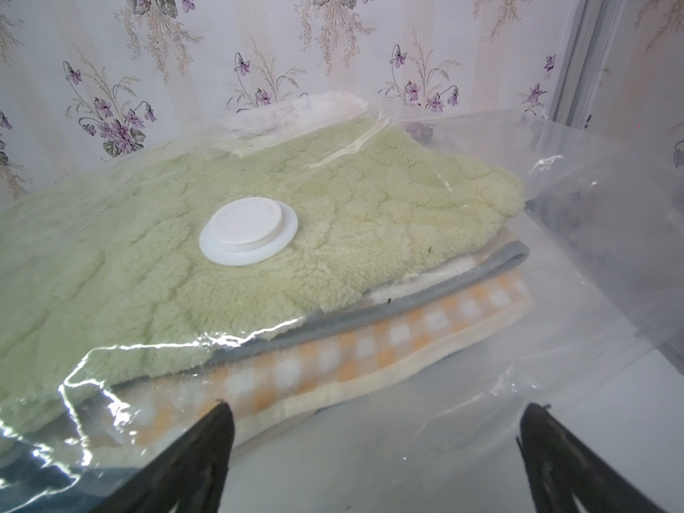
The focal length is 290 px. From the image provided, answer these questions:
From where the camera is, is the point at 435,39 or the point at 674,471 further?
the point at 435,39

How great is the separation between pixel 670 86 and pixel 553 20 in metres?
0.170

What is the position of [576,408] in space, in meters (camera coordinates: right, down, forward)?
(0.168, 0.102, 0.189)

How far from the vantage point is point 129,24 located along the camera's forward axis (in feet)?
1.323

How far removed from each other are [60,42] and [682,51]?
73.0cm

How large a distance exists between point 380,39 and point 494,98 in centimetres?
18.6

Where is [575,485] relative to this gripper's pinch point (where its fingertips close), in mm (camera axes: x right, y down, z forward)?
(46, 2, -31)

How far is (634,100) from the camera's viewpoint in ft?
0.985

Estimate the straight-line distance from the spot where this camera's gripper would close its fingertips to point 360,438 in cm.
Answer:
12.1

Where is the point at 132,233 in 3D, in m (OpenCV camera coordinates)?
(-0.126, -0.013, 0.189)

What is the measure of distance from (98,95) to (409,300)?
0.531 m

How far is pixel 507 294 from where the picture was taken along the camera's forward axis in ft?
0.670

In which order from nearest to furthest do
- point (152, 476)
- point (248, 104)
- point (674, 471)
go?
1. point (152, 476)
2. point (674, 471)
3. point (248, 104)

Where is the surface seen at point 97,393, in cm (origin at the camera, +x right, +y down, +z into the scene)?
(-11.2, 5.9, 14.6)

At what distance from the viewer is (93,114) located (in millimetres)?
464

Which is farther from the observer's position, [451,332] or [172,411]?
[451,332]

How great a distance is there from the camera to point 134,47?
1.366 ft

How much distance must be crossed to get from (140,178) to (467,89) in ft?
1.377

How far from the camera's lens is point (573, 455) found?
66 mm

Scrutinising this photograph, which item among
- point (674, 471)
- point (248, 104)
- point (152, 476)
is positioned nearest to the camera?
point (152, 476)

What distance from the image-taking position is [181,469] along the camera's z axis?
0.246 feet

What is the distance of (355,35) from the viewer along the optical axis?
0.388m

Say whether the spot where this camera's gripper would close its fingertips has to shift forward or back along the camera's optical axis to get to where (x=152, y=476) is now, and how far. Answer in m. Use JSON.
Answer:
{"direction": "back", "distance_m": 0.026}

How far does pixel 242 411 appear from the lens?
0.159m

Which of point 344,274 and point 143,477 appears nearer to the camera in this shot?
point 143,477

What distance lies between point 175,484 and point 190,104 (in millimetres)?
490

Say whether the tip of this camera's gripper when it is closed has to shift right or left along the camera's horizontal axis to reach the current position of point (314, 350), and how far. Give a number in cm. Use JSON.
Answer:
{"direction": "left", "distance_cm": 2.6}
